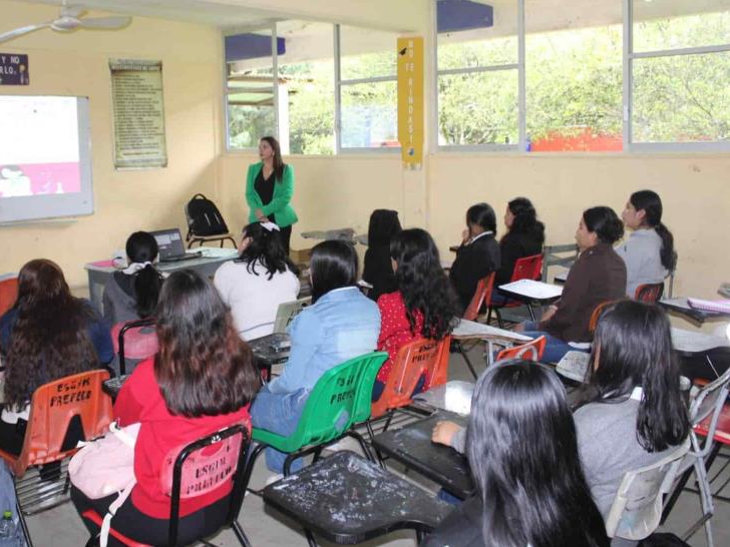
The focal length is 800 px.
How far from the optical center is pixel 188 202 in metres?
8.58

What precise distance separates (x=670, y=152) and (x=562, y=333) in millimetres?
2554

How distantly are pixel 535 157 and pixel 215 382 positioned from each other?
490 centimetres

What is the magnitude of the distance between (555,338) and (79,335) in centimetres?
225

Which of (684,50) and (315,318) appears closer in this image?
(315,318)

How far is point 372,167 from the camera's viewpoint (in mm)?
7766

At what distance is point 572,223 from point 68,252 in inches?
191

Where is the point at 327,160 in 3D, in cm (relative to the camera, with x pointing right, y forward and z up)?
(-38, 816, 115)

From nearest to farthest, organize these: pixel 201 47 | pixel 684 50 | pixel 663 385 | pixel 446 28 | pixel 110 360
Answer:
pixel 663 385 < pixel 110 360 < pixel 684 50 < pixel 446 28 < pixel 201 47

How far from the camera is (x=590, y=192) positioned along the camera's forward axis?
6315 millimetres

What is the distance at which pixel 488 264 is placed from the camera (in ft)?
15.2

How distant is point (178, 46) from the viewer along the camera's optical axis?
8694 mm

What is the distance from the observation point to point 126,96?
825 cm

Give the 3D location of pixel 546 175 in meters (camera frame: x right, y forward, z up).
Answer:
(1.49, 6.53, 0.80)

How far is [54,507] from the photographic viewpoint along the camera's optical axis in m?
3.20

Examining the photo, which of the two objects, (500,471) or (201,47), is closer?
(500,471)

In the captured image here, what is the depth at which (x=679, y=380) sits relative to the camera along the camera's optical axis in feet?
6.88

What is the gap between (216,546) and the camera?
9.11 feet

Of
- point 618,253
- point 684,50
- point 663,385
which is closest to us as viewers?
point 663,385

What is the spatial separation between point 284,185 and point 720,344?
4.51 meters

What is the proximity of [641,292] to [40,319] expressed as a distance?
9.70ft

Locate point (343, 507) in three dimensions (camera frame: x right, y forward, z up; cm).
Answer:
(-5, 176, -52)

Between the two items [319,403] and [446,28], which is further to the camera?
[446,28]
